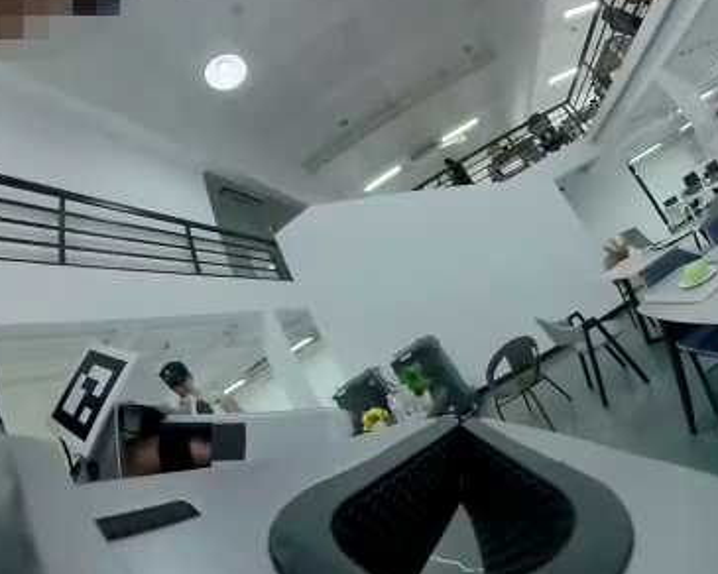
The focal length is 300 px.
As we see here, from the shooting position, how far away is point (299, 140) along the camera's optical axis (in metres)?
6.449

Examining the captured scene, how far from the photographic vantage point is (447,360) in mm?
3364

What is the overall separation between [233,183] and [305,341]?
3590 millimetres

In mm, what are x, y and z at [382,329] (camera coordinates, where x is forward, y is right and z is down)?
(4088, 307, 579)

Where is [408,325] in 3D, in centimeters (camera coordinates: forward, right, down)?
(393.6, 63.7, 51.7)

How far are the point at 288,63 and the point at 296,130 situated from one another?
1.588m

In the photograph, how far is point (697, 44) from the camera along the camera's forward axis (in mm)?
1553

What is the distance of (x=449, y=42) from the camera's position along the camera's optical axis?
15.807ft

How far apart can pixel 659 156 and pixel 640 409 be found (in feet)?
23.833

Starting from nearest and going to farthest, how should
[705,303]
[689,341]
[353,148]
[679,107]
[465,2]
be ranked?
[705,303] → [689,341] → [679,107] → [465,2] → [353,148]

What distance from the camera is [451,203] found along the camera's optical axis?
3752 millimetres

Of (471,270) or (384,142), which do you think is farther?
(384,142)

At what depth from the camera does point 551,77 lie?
5.418 metres

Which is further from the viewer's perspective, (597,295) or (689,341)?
(597,295)

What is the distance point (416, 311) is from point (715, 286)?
11.302ft

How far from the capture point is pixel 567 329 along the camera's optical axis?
167.5cm

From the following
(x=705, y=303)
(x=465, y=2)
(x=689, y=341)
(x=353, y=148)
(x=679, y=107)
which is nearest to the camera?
(x=705, y=303)

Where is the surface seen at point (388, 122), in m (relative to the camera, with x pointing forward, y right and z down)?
(6.587, 0.517, -3.901)

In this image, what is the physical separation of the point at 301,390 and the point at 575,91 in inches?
277.38

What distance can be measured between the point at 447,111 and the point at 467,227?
481.6cm

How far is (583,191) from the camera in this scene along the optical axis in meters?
4.887

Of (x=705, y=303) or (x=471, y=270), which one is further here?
(x=471, y=270)

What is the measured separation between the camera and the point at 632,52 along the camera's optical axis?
1.951 metres
